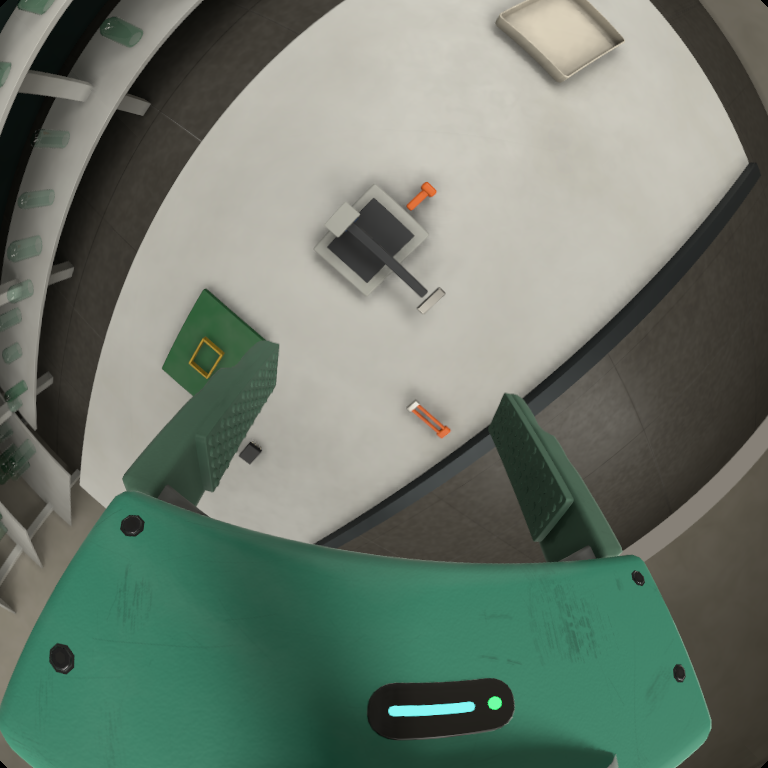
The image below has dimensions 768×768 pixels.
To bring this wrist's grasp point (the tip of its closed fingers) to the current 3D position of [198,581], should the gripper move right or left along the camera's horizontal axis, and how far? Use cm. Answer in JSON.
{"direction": "left", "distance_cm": 2.8}

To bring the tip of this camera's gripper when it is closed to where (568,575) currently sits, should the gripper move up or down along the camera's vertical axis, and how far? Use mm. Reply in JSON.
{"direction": "down", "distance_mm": 33}

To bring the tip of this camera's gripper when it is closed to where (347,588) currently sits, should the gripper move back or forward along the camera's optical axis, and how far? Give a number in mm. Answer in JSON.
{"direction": "back", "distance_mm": 107}

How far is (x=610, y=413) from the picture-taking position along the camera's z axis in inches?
58.04

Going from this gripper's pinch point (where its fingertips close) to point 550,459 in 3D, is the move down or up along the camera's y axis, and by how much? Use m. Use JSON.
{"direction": "down", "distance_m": 0.024}

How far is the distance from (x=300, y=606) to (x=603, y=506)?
2.556 m

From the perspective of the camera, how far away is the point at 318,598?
0.036m

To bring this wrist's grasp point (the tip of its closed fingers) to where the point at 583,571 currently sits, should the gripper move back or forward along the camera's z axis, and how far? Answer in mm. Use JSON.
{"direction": "back", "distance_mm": 100}

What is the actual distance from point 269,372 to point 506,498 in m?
1.940

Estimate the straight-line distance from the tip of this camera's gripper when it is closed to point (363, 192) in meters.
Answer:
0.333

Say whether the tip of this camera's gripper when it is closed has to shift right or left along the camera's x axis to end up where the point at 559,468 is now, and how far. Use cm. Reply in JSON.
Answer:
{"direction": "right", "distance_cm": 5.7}

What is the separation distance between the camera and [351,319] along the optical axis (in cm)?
44.8

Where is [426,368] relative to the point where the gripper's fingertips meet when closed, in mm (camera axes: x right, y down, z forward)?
(60, -26, 335)

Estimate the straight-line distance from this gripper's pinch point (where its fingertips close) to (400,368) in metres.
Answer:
0.338

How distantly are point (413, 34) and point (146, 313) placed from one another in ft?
1.955

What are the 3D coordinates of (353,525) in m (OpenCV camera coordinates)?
(-0.064, 0.296, 0.633)

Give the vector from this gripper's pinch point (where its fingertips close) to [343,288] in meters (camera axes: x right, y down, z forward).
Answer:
(-0.059, -0.133, 0.281)

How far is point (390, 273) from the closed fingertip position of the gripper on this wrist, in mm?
290

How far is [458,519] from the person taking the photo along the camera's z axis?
1853mm

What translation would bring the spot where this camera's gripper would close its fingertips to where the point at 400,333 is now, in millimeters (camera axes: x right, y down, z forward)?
(20, -74, 310)
